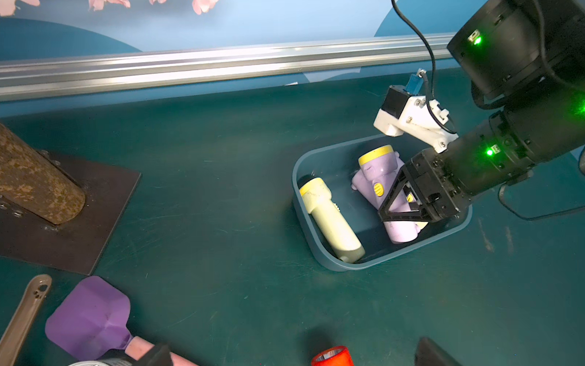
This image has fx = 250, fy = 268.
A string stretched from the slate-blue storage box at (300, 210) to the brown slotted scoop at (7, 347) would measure 328 millimeters.
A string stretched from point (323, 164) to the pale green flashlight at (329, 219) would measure 85 millimeters.
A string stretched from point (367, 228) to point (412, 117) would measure 164 millimeters.
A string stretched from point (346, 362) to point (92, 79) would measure 465 millimeters.
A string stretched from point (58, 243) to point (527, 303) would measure 652 millimeters.
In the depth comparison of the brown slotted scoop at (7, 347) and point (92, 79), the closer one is the brown slotted scoop at (7, 347).
